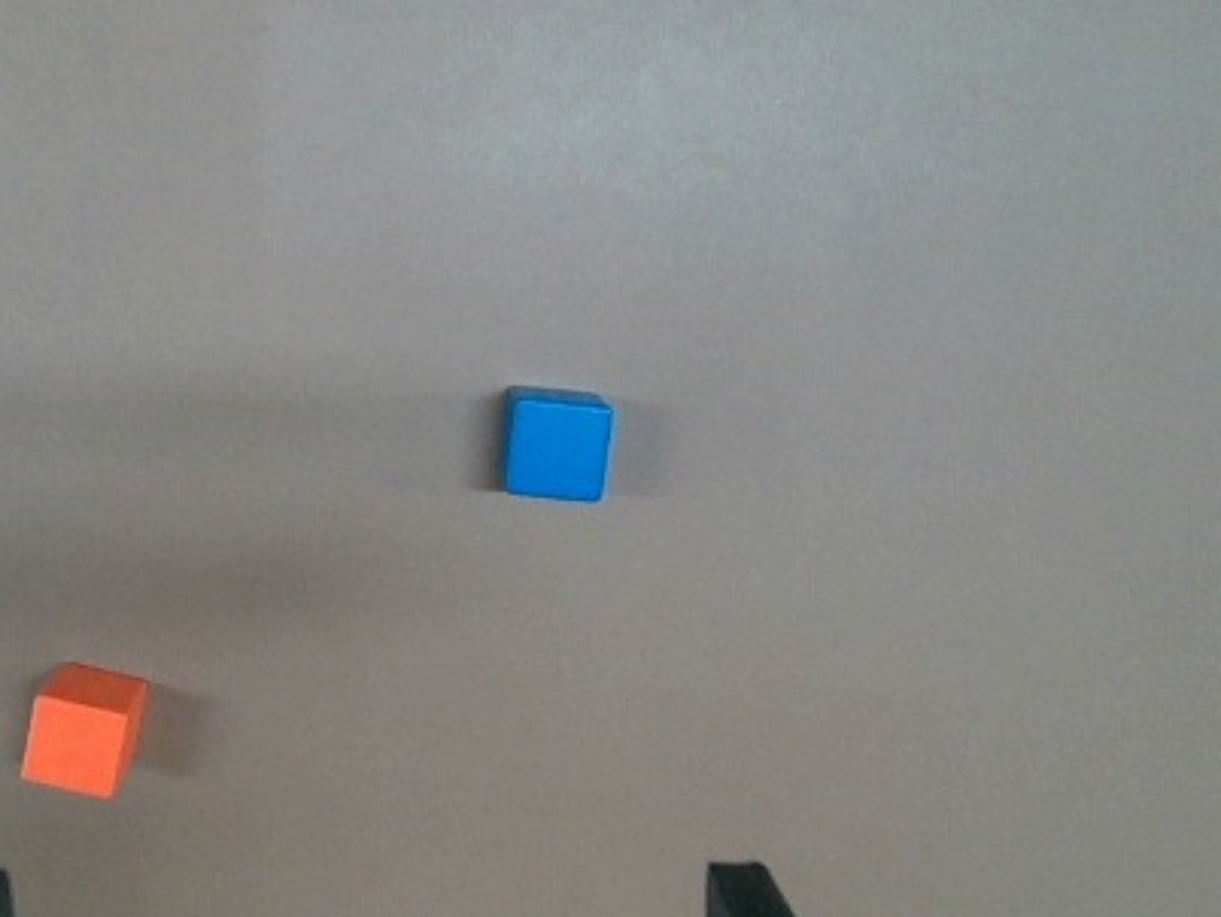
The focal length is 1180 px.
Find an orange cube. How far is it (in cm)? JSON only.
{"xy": [83, 733], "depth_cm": 62.1}
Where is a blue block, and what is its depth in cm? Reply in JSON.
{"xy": [557, 429], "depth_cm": 58.8}
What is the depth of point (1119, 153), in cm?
61.0
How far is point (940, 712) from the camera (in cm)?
67.1
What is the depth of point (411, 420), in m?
0.64
